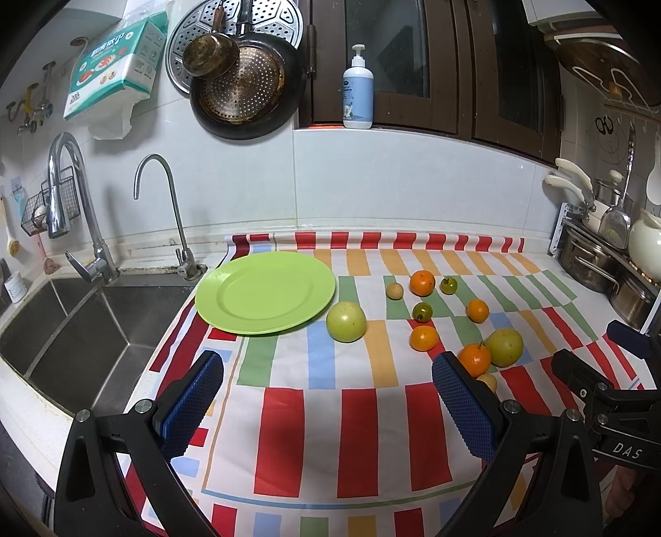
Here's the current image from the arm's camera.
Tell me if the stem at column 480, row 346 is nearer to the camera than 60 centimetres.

Yes.

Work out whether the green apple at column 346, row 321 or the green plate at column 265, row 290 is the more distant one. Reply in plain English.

I think the green plate.

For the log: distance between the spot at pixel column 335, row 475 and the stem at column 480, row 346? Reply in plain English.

The distance is about 20.3 centimetres.

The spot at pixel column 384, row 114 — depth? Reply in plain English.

Looks like 45.8 centimetres.

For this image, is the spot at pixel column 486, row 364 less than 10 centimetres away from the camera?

No.

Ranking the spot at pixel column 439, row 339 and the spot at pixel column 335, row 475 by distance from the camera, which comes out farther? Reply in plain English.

The spot at pixel column 439, row 339.

